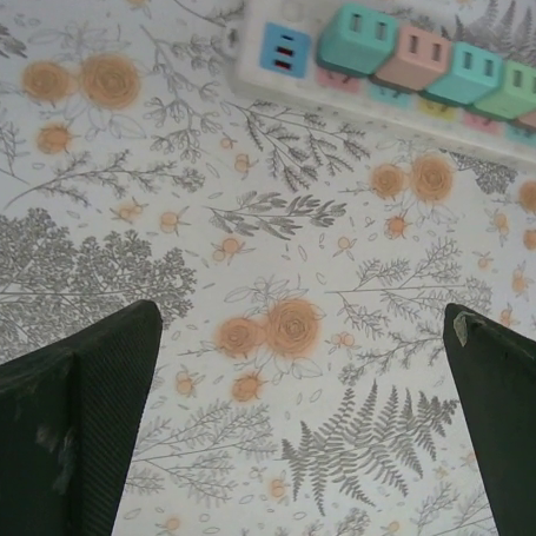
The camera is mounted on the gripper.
> If the gripper's fingertips can travel only 60 cm, is the power strip out of reach? Return a boolean.
False
> is the blue outlet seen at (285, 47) close enough for the fingertips if they can only reach 10 cm? Return a boolean.
False
